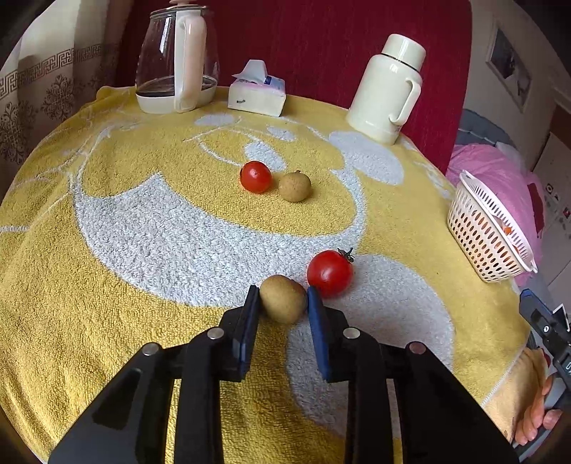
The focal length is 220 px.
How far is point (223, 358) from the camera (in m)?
0.069
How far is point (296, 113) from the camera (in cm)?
36.5
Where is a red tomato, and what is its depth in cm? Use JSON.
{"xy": [330, 273], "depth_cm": 12.6}
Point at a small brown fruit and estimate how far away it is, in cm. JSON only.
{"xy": [284, 303], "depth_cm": 10.8}
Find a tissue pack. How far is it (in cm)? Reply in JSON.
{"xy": [257, 95], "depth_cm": 30.0}
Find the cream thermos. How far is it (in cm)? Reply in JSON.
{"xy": [389, 86], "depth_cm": 30.8}
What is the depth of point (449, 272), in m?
0.186
